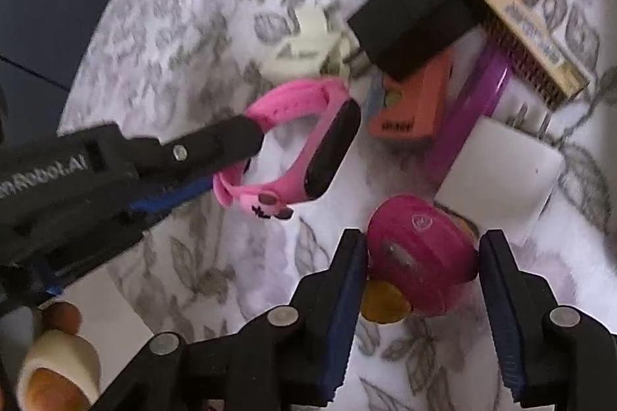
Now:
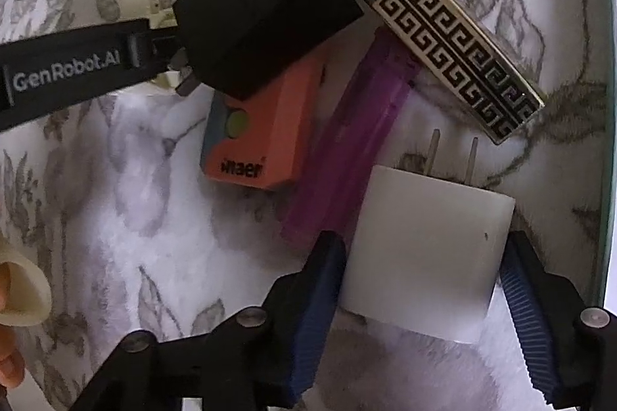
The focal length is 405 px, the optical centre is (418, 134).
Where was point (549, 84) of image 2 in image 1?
[603, 67]
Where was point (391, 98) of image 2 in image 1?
[501, 78]
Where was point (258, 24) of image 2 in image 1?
[413, 29]
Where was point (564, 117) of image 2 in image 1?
[614, 87]
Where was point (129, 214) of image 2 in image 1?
hidden
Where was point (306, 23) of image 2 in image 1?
[441, 30]
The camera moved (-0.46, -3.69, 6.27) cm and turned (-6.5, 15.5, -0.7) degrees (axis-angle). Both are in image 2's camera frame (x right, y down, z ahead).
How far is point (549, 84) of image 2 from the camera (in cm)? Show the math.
Same point in image 1: (603, 67)
Lens distortion: too large to triangulate
Depth ≈ 13.2 cm
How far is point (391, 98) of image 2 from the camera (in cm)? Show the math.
Same point in image 1: (501, 78)
Lens distortion: small
With the camera's turn undone = (501, 78) rotated by (6.5, -15.5, 0.7) degrees = (392, 32)
Parallax in y = 32 − 98 = -66 px
Pixels from centre = 32 − 134 = -102 px
Depth = (focal length × move down − pixels from centre × move ahead) / parallax = (405 × (-3.69) − (-102) × 6.27) / (-66) = (-1494.45 − (-639.54)) / (-66) = -854.91 / (-66) = 13.0 cm
